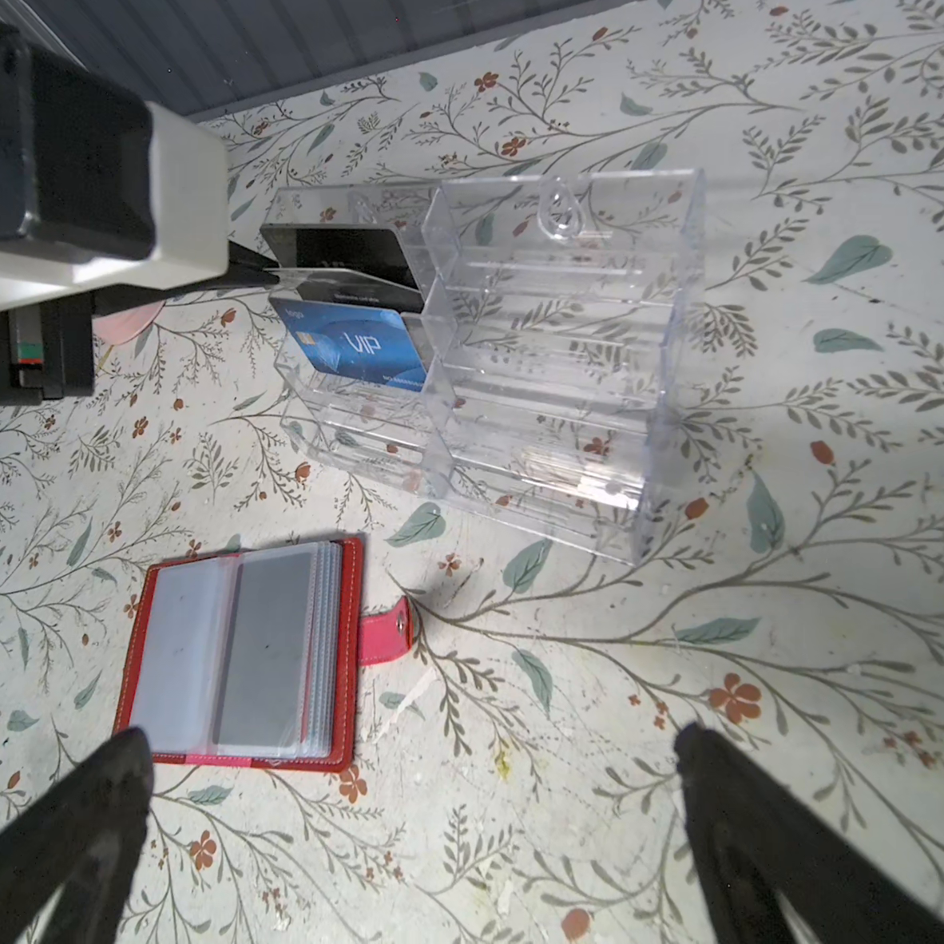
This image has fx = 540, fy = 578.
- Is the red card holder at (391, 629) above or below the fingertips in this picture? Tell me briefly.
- The red card holder at (391, 629) appears above the fingertips in the picture.
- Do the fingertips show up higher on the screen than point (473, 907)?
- Yes.
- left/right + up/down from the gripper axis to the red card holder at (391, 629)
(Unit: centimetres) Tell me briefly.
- The gripper should go 1.7 centimetres left and 9.7 centimetres down.
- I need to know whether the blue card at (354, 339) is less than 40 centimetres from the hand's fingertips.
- Yes.
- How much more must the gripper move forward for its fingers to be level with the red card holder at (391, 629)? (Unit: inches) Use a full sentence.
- For the fingertips to be even with the red card holder at (391, 629), the arm must advance 5.3 inches.
